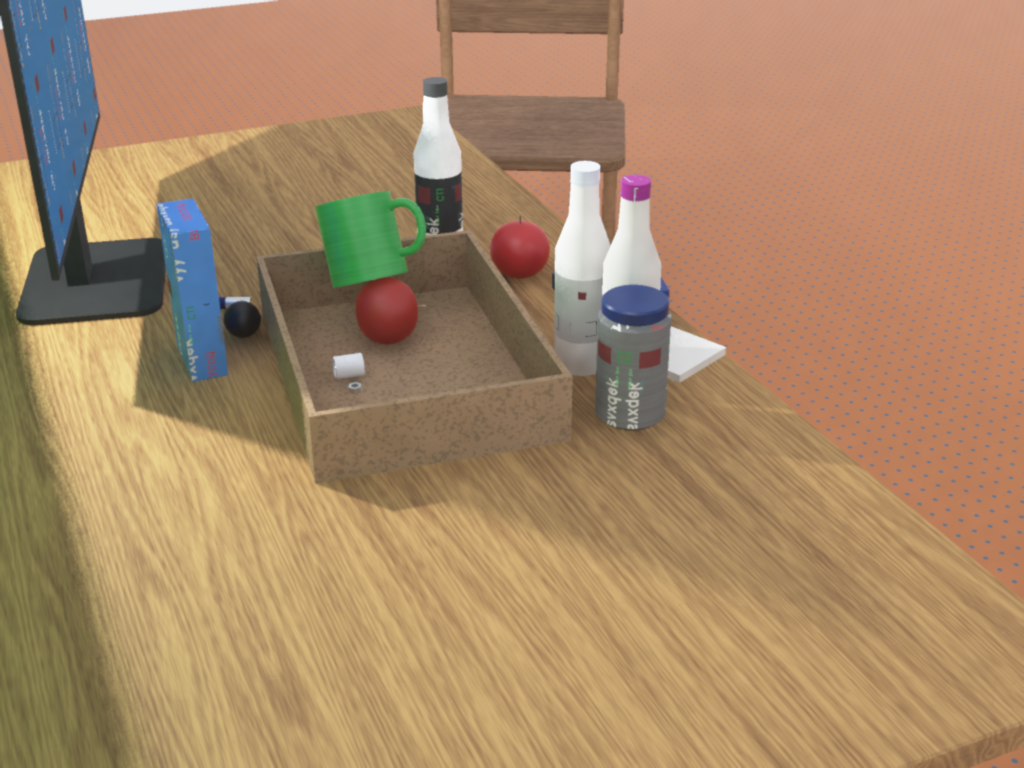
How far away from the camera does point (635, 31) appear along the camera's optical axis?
5296mm

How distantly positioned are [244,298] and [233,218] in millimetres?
290

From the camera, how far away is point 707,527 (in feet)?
3.98

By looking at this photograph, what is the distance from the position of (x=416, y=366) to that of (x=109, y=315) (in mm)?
392

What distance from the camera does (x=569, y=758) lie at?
0.97 meters

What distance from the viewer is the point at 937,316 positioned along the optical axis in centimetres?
311.1

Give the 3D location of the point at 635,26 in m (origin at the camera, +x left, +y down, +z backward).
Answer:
(-0.499, -1.443, -5.362)

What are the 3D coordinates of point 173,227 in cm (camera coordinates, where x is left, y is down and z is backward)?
(35.1, -16.2, -137.6)

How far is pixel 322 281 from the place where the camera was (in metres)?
1.59

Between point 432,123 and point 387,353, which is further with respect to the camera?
point 432,123

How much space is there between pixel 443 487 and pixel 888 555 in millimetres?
413

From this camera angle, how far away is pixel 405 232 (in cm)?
180.3

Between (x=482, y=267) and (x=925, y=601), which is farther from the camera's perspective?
(x=482, y=267)

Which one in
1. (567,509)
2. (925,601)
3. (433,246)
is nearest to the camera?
(925,601)

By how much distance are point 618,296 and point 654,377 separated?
0.09m

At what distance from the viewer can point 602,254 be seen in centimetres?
139.4

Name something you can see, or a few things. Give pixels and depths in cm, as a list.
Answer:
- mug [366, 237]: 147.3 cm
- ball [242, 319]: 151.2 cm

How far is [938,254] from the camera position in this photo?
3.42 meters
